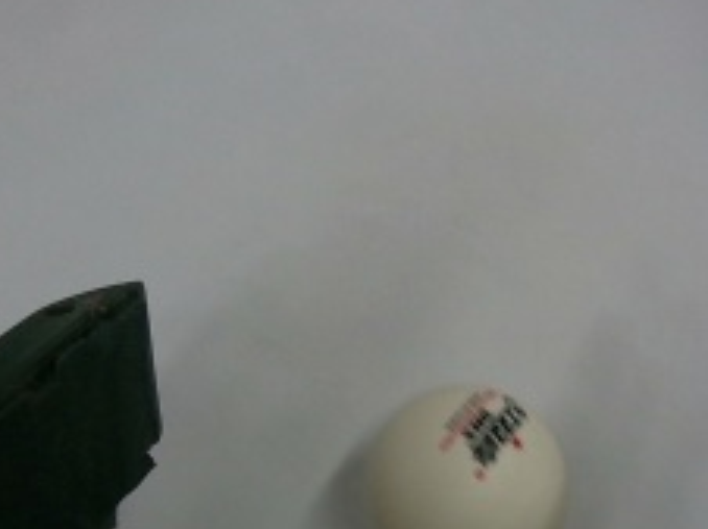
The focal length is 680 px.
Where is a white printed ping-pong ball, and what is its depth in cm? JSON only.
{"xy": [465, 455], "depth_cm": 11.9}
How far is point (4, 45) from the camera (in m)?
0.22
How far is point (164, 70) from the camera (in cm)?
21.9
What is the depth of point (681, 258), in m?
0.19
